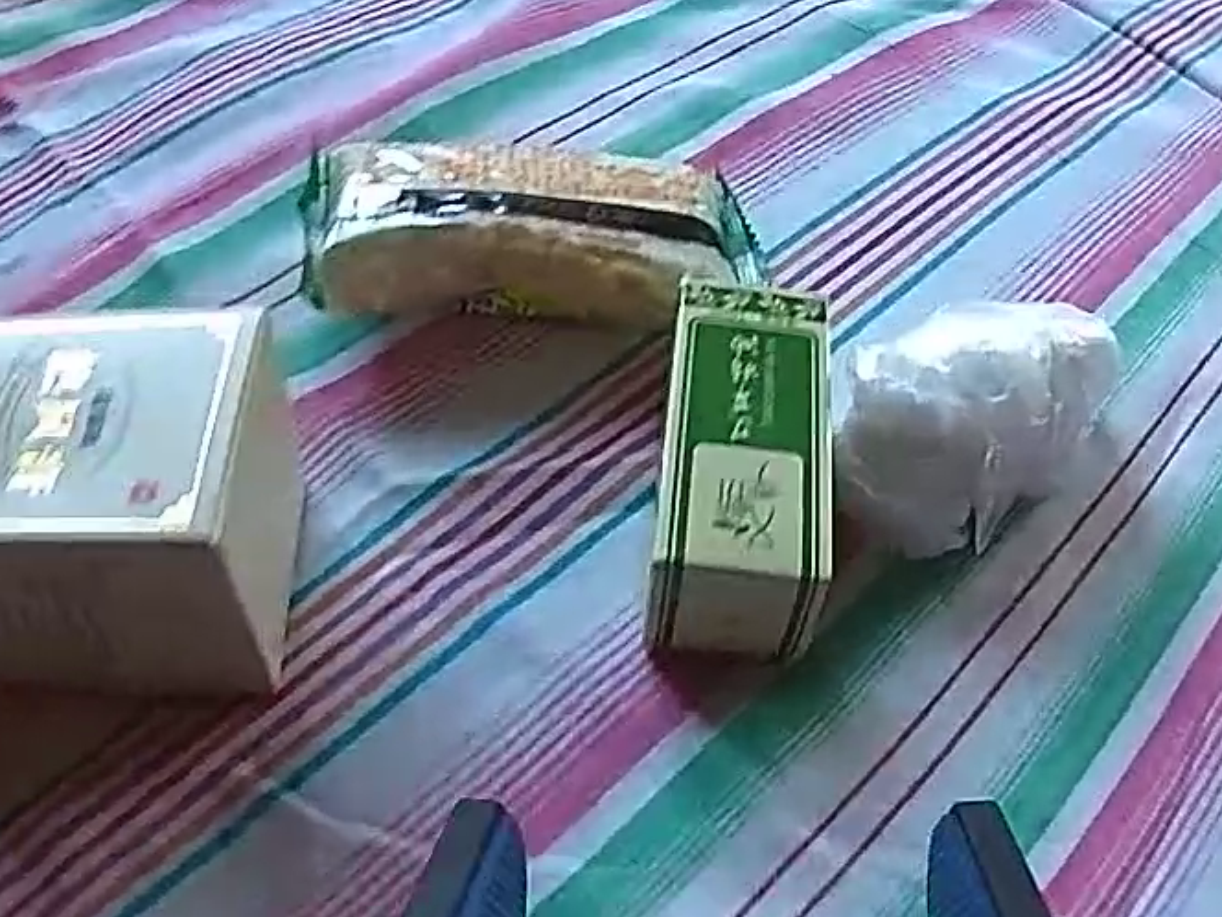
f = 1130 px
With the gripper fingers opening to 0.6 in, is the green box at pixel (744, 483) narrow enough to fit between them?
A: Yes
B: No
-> B
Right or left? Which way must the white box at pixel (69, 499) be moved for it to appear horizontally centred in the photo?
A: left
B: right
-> B
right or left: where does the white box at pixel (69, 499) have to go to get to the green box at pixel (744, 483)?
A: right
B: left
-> A
